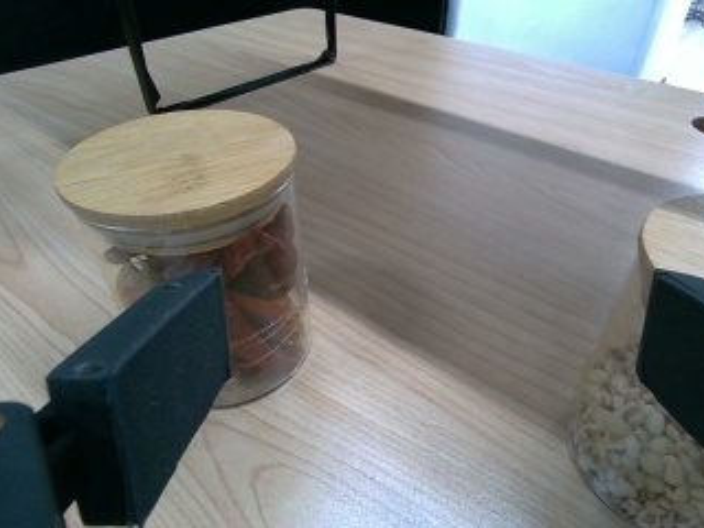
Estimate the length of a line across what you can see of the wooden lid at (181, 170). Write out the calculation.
Actual size ≈ 6.5 cm
Edges: (58, 170), (291, 170)
Apparent size = 291 − 58 = 233 px
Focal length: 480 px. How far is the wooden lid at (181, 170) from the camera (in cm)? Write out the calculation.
Distance from the camera = focal length × actual size / apparent size = 480 × 6.5 / 233 = 13.4 cm
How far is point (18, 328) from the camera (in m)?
0.199
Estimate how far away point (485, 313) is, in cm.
21.2
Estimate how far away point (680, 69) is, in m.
2.575
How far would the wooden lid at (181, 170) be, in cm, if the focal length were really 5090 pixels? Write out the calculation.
Distance from the camera = focal length × actual size / apparent size = 5090 × 6.5 / 233 = 142.0 cm
